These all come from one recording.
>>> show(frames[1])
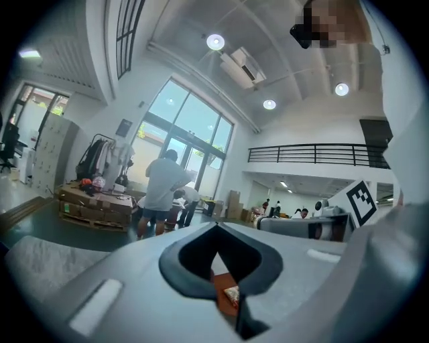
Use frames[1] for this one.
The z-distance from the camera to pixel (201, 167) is 12.5 feet.
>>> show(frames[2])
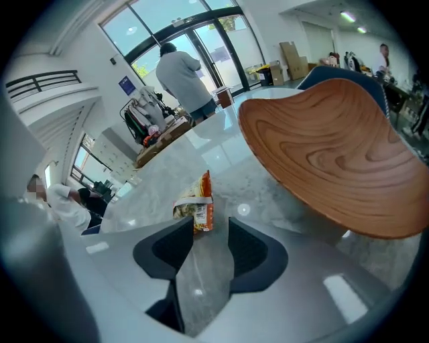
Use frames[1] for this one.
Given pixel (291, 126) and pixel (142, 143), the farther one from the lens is pixel (291, 126).
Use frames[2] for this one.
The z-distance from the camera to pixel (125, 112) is 5.8 feet.
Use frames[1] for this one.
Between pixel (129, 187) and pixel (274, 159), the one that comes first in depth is pixel (129, 187).
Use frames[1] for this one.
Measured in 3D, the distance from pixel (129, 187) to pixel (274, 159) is 17.4 feet.
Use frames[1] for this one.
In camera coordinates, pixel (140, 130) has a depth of 8.0 feet.
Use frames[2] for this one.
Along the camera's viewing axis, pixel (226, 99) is 6.0 feet out.
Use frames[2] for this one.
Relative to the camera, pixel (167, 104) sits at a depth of 8.1 feet.
